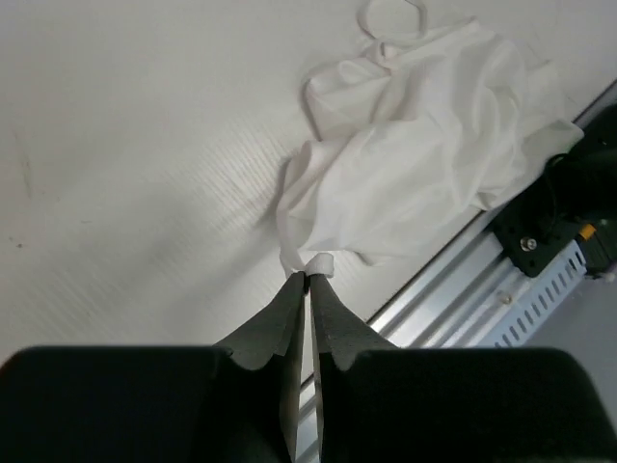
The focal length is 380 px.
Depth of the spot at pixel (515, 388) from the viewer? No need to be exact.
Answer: around 3 centimeters
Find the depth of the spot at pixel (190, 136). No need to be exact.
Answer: around 26 centimeters
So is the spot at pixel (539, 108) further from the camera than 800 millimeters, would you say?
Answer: no
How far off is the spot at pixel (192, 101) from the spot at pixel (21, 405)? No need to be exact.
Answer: around 26 centimeters
